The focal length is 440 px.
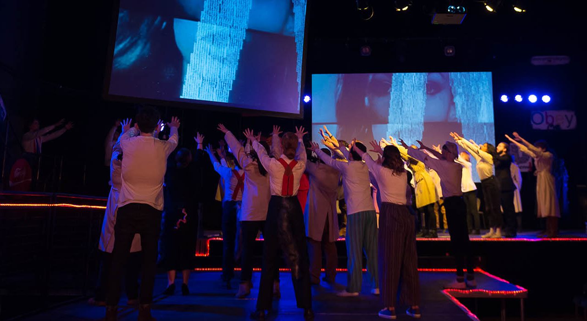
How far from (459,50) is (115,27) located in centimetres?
840

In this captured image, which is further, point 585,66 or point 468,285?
point 585,66

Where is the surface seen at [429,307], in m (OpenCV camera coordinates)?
(1.40, 1.52, 4.59)

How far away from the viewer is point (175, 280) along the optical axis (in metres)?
6.21

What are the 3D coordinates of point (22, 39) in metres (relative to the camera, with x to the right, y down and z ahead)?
(-4.72, -2.10, 7.71)

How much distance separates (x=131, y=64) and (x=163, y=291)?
346 cm

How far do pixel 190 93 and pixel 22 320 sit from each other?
13.6 ft

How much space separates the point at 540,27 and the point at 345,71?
196 inches

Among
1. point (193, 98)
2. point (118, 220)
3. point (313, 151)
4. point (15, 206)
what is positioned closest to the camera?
point (118, 220)

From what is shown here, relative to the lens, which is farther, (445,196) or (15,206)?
(445,196)

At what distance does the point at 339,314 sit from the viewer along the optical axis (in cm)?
416

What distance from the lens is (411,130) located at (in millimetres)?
10961

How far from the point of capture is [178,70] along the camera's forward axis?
703cm

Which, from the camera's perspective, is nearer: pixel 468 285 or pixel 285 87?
pixel 468 285

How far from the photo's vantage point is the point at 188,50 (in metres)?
7.09

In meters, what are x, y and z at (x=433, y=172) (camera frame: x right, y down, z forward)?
(2.87, 0.24, 9.09)

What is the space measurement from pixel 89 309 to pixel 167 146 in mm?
1839

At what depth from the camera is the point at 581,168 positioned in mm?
11633

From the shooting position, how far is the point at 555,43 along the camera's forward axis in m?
11.7

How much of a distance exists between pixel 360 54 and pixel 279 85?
13.6 feet

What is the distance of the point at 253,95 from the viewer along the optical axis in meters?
7.47

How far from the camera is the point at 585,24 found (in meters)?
11.1

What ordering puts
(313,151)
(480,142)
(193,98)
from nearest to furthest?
(313,151) → (193,98) → (480,142)
